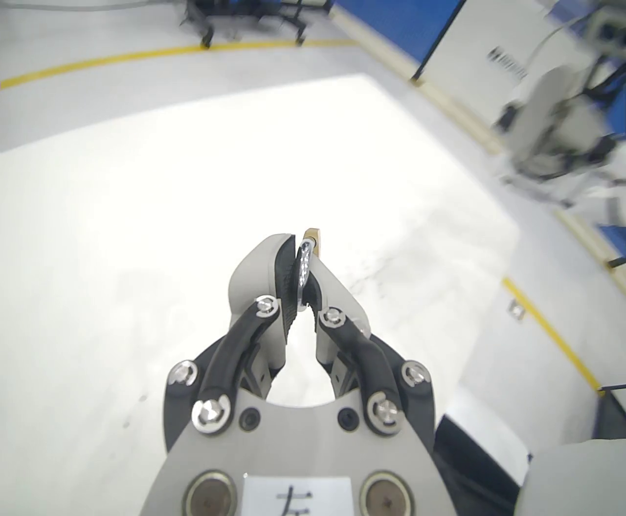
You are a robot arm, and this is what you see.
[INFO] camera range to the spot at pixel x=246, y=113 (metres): 0.403
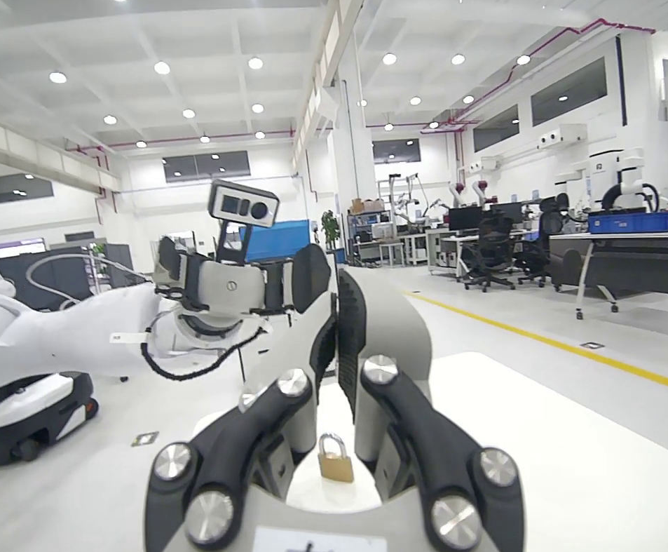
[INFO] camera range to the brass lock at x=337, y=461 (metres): 0.407
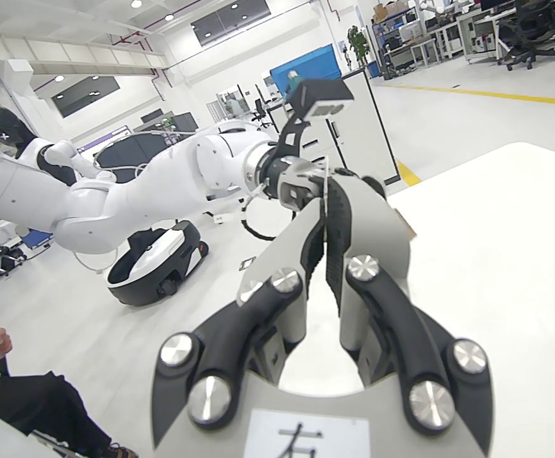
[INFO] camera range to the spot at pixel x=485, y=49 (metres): 3.974
